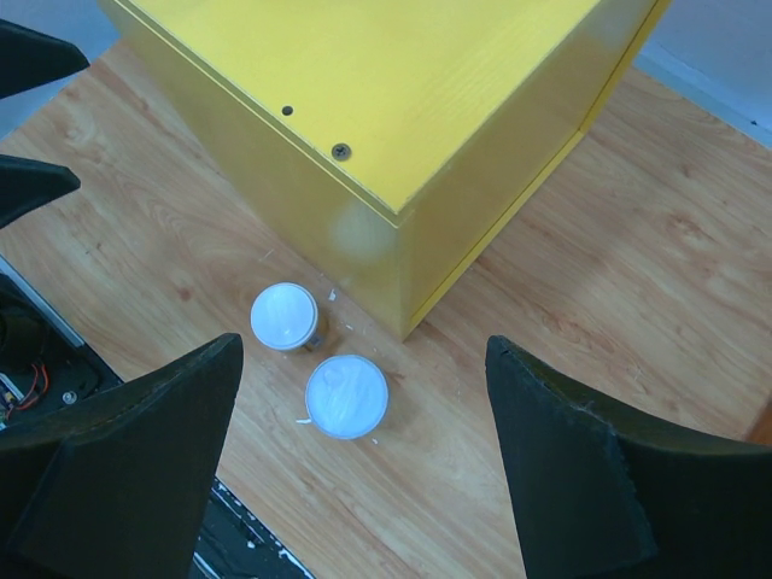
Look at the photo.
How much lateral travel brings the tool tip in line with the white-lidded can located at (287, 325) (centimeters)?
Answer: left 8.6 cm
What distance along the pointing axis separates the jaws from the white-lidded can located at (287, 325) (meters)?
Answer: 0.186 m
